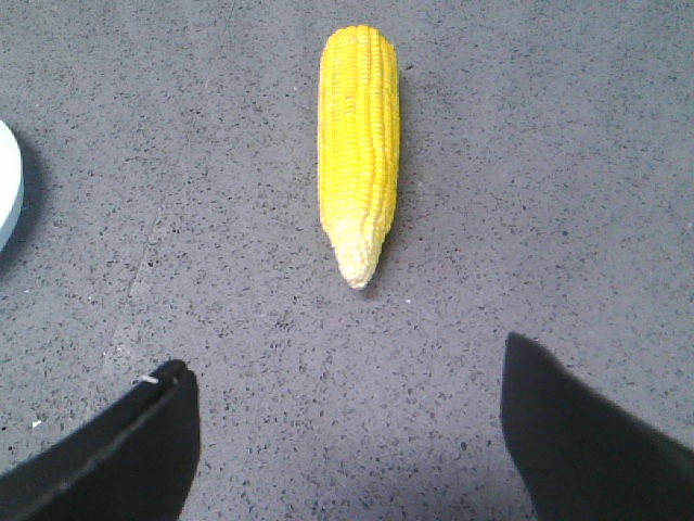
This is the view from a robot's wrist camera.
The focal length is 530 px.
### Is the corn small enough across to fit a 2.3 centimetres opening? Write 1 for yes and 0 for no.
0

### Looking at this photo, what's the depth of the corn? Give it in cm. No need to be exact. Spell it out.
thirty-one centimetres

